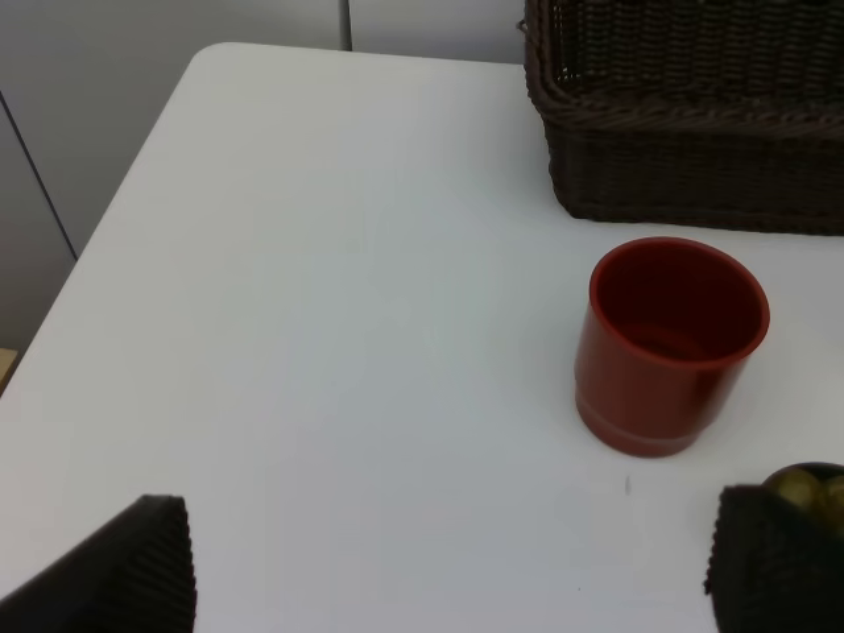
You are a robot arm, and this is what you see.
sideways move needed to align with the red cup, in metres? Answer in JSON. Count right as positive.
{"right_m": 0.130}
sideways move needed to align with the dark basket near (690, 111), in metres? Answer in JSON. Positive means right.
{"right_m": 0.139}
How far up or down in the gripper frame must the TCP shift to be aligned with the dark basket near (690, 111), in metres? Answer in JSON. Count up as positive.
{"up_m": 0.010}
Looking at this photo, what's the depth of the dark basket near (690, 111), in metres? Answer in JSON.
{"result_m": 0.435}
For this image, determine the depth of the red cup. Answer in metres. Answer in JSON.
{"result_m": 0.424}
